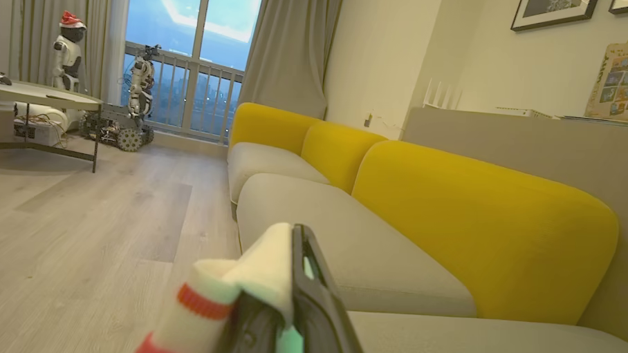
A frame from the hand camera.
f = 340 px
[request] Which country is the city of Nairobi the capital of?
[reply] Nairobi is the capital of Kenya.
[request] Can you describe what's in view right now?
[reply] I see a living room with a yellow and light grey sofa, a wooden floor, a table and robots near a curtained window, and my gripper holding a white cloth item with red stripes.
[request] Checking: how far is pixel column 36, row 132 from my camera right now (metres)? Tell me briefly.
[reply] About 2.44 m.
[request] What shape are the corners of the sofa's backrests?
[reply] They are rounded.
